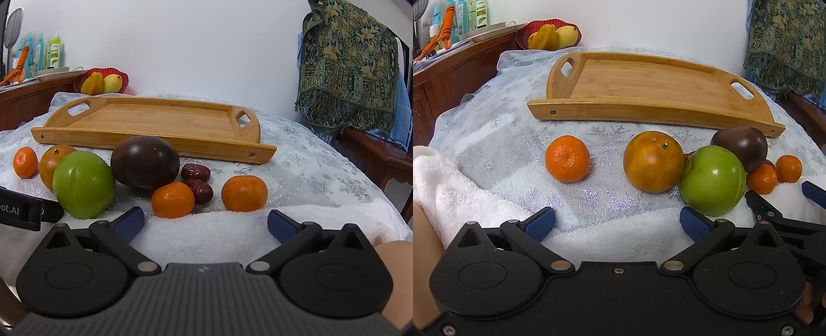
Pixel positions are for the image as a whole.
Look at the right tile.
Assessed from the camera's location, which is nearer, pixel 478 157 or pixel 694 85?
pixel 478 157

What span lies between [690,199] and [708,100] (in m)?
0.21

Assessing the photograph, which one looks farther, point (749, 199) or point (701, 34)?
point (701, 34)

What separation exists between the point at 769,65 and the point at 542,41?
2.684 ft

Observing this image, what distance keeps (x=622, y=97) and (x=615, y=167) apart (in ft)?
0.40

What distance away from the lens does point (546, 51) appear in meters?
0.43

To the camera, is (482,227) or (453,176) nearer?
(482,227)

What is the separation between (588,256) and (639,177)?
0.07 m

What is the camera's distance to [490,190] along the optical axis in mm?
157

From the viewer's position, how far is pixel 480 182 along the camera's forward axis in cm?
16.1

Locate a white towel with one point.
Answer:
(451,186)

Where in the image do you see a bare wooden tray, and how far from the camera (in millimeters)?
(645, 85), 298 millimeters

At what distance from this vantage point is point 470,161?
179mm

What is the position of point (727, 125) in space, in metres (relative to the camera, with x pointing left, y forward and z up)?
(-0.147, 0.229, 0.050)

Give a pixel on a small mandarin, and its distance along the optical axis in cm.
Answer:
(567, 158), 15.7 cm

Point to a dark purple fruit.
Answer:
(741, 147)

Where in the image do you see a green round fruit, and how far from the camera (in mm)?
(712,180), 130 mm

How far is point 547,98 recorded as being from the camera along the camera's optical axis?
0.717ft

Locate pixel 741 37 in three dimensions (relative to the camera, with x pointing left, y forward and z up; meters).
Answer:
(-0.547, 0.585, 0.555)

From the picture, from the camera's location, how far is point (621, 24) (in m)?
0.60

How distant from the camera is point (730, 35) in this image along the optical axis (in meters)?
0.59

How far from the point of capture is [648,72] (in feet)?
1.15
